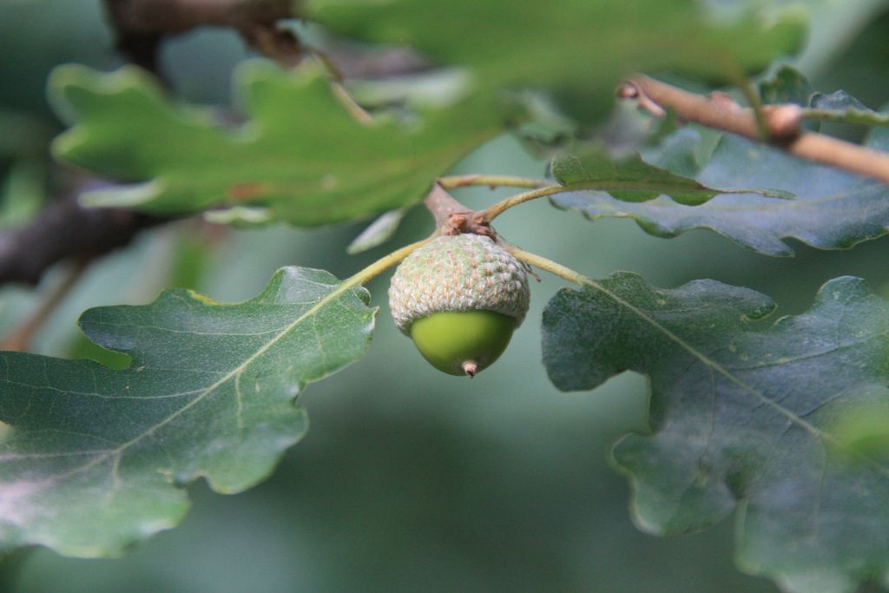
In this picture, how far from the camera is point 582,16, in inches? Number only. 5.2
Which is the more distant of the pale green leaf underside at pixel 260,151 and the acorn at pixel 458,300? acorn
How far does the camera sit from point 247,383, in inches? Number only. 7.2
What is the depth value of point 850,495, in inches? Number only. 6.9
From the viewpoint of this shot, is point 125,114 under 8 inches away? yep
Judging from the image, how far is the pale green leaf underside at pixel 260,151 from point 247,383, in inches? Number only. 1.7
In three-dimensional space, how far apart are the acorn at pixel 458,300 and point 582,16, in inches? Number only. 2.6
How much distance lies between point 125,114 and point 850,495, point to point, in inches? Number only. 4.1
